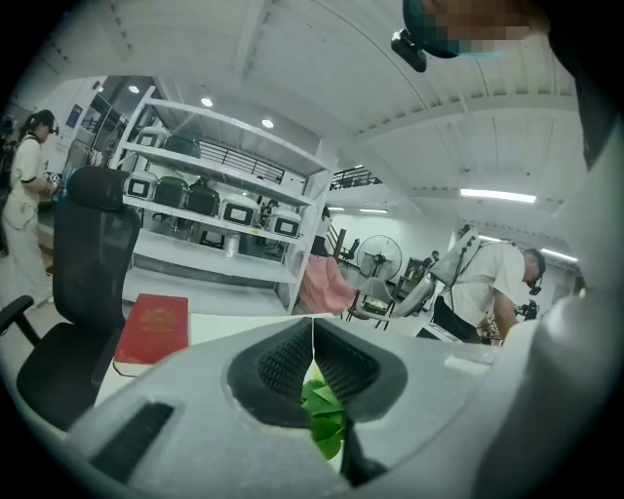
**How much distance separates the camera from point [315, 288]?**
164.4 centimeters

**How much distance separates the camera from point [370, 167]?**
251.3 centimeters

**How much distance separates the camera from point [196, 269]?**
157.9 centimeters

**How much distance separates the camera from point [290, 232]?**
144.0 centimeters

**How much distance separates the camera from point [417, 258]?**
383.5 centimeters

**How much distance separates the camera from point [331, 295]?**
188.6 centimeters

